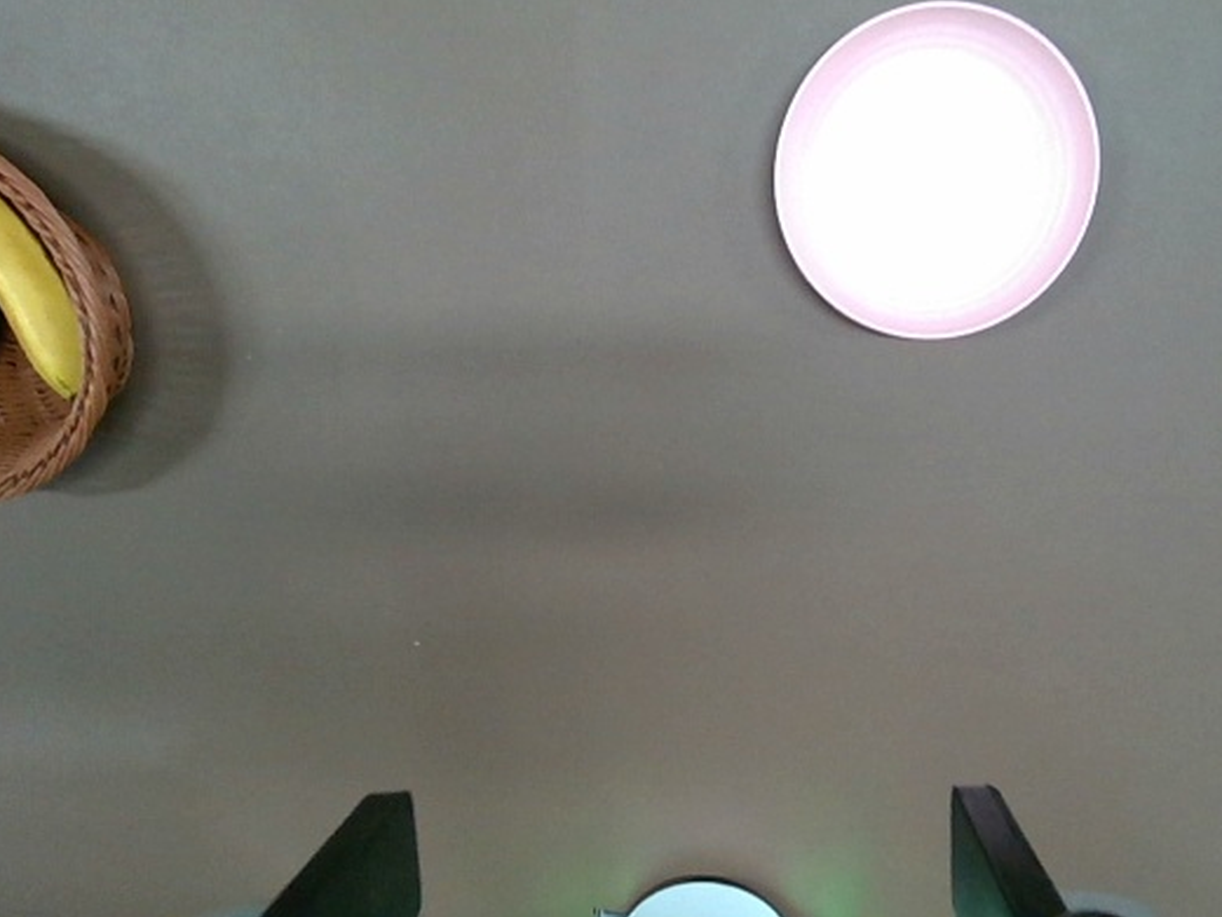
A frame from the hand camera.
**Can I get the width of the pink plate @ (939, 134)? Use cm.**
19.9 cm

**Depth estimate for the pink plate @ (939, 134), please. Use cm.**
56.2 cm

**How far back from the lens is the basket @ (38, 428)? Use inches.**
24.5 in

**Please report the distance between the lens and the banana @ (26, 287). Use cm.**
56.3 cm

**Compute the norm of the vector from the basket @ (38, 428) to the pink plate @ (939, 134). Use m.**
0.637 m

